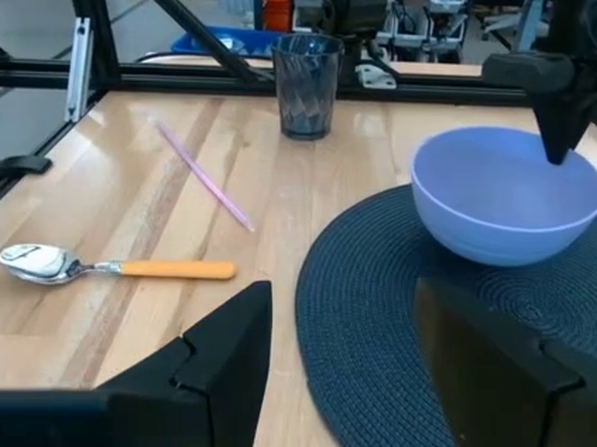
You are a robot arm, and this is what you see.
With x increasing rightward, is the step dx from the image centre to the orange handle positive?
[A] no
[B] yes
[A]
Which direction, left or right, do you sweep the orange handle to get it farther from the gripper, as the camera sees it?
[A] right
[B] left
[B]
